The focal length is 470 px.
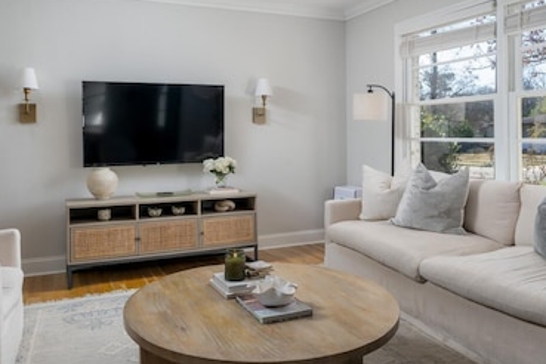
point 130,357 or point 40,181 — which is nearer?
point 130,357

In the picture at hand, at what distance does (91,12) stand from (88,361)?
9.70 ft

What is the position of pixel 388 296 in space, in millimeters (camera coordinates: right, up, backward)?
(513, -506, -2172)

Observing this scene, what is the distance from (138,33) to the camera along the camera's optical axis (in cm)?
420

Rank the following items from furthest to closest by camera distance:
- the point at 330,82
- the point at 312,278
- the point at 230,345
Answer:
1. the point at 330,82
2. the point at 312,278
3. the point at 230,345

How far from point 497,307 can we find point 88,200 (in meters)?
3.05

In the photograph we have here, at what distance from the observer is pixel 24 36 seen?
382 centimetres

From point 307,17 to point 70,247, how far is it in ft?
10.6

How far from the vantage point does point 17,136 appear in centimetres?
388

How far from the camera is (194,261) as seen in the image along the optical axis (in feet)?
14.5

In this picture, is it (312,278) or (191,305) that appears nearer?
(191,305)

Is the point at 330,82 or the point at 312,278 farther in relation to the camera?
the point at 330,82

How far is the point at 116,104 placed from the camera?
4.04 metres

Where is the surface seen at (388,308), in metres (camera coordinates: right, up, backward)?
(0.48, -0.52, -2.03)

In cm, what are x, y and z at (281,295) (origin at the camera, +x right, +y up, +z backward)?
(3, -46, -197)

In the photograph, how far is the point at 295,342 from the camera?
1712 mm

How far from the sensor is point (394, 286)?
307 cm

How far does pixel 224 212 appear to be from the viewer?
4.28m

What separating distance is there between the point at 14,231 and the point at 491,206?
2947 millimetres

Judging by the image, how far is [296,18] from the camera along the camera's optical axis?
4.87m

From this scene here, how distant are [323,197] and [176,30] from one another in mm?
2334

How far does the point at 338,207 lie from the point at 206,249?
1262 millimetres

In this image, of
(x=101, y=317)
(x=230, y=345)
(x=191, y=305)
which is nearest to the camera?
(x=230, y=345)
